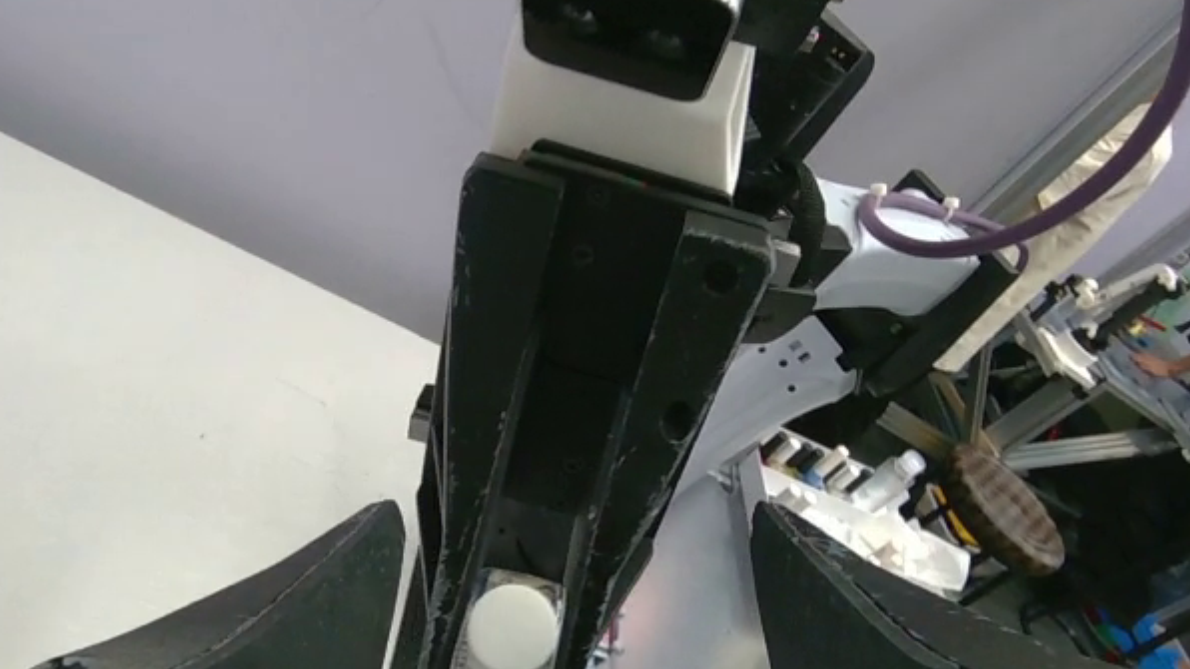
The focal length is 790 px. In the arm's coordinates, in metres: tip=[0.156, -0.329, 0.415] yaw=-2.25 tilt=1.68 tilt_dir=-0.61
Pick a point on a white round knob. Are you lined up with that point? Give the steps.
White round knob: at (514, 632)
Spot straight below the gripper: (483, 615)
Gap right in the image ≈ -0.007 m (as if seen from straight overhead; perspective puts the point's pixel right of the landing spot)
Gap up in the image ≈ -0.023 m
Image right, in the arm's axes = (cos(yaw), sin(yaw)) = (cos(-2.25), sin(-2.25)) = (-0.628, -0.778)
Image up, in the arm's axes = (-sin(yaw), cos(yaw)) = (0.778, -0.628)
Move = gap right × image right + gap up × image up = -0.007 × (-0.628, -0.778) + (-0.023) × (0.778, -0.628) = (-0.013, 0.020) m
Goal = tip + move = (0.156, -0.329) + (-0.013, 0.020) = (0.143, -0.309) m
Distance to move = √((-0.013)² + 0.020²) = 0.024 m
Lined up (within 0.02 m)? 0.024 ≥ 0.02, so no
